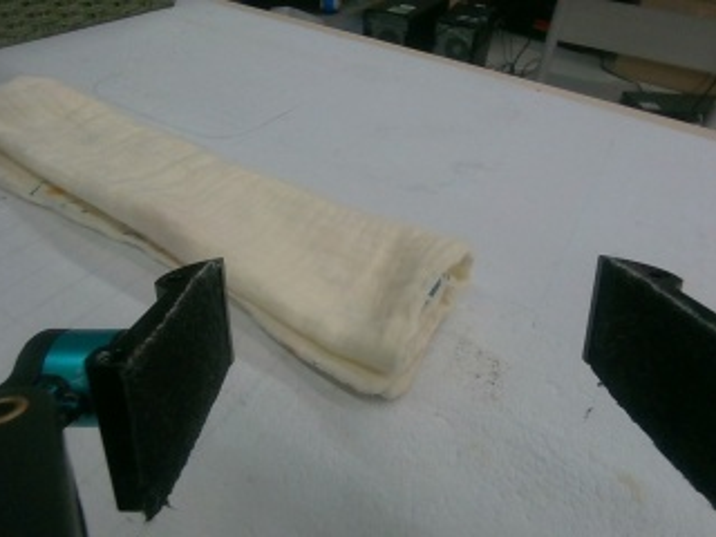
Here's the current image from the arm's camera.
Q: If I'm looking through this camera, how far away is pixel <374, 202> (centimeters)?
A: approximately 26.9 cm
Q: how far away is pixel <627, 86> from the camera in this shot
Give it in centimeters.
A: approximately 223.6 cm
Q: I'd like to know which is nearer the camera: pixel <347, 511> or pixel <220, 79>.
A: pixel <347, 511>
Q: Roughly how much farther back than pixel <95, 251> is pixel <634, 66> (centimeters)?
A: approximately 203.7 cm
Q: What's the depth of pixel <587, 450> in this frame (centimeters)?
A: approximately 16.7 cm
